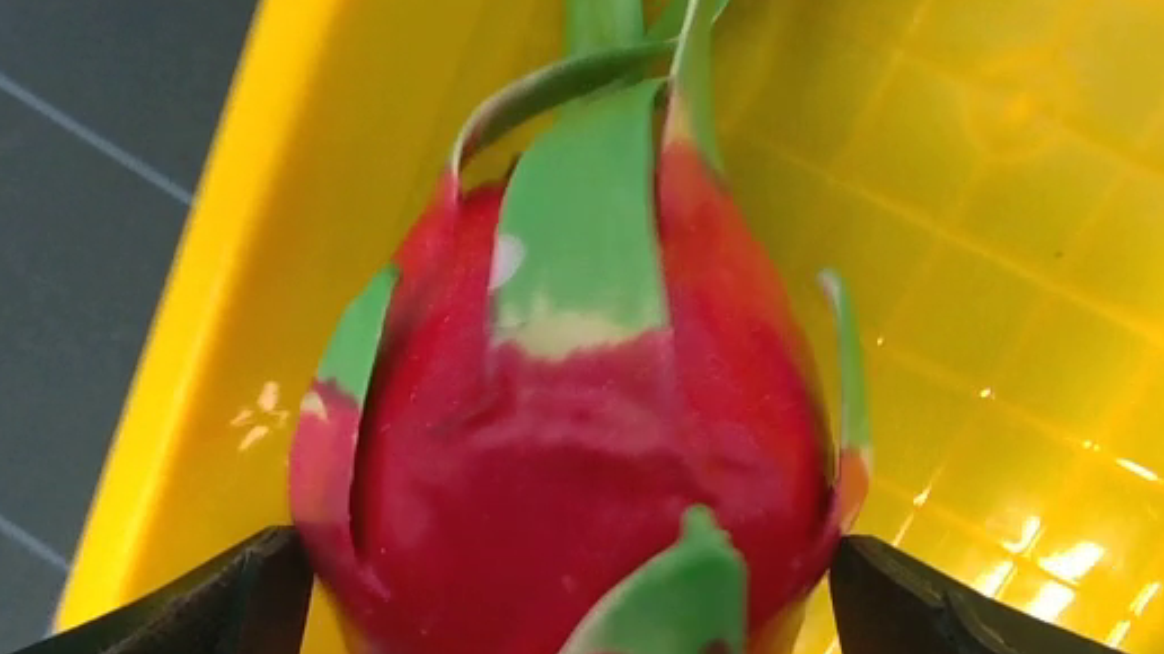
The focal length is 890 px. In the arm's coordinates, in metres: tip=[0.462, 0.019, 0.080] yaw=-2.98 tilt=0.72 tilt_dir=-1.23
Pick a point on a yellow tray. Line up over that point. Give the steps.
Yellow tray: pixel (1043, 147)
Where the gripper would land: (570, 552)
Gap right in the picture: about 0.088 m
Gap up in the picture: about 0.073 m
Picture right, in the arm's axes = (cos(yaw), sin(yaw)) = (cos(-2.98), sin(-2.98)) = (-0.987, -0.161)
Picture up, in the arm's axes = (-sin(yaw), cos(yaw)) = (0.161, -0.987)
Move = gap right * picture right + gap up * picture up = 0.088 * (-0.987, -0.161) + 0.073 * (0.161, -0.987) = (-0.075, -0.086) m
Target = tip + move = (0.462, 0.019) + (-0.075, -0.086) = (0.387, -0.067) m
Distance to move = sqrt((-0.075)^2 + (-0.086)^2) = 0.114 m
Lined up to begin with (within 0.02 m)? 0.114 >= 0.02, so no
